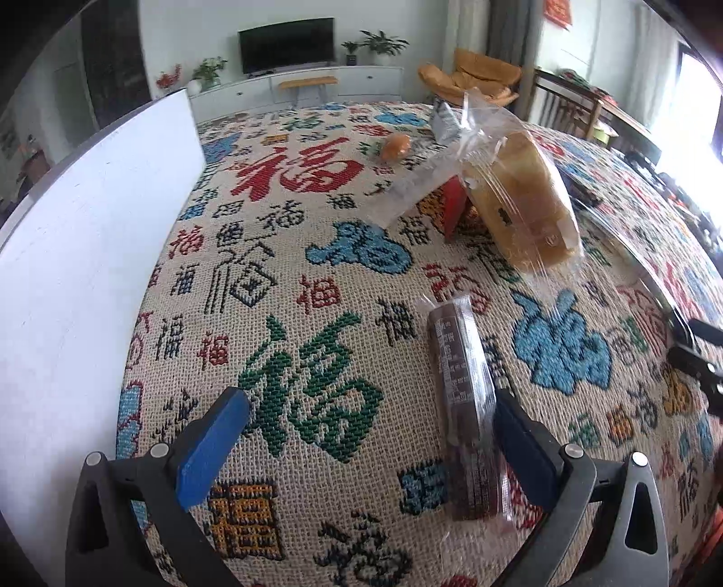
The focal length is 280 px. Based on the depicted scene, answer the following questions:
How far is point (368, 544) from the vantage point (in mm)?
79

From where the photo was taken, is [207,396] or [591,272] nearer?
[207,396]

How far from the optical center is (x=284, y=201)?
19.7cm

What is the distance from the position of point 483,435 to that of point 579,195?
0.295 metres

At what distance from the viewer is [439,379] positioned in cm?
11.6

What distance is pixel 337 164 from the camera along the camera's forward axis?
0.769ft

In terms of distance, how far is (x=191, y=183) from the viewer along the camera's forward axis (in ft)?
0.705

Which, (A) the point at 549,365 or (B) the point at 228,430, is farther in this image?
(A) the point at 549,365

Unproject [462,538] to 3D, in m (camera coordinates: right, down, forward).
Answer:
(0.039, 0.091, 0.078)

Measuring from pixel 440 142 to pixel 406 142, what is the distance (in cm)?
7.1

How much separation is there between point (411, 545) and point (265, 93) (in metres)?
2.866

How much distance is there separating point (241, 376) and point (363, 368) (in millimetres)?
57

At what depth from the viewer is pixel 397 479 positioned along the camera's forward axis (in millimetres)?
94

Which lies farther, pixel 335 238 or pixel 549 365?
pixel 335 238

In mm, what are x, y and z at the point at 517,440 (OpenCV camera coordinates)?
(52, 45, 78)

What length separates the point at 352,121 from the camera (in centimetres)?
31.8

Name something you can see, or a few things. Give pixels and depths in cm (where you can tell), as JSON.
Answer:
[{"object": "bagged bread", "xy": [524, 203], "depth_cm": 11.2}, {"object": "white board", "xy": [81, 271]}]

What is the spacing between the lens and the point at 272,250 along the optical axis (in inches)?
6.56
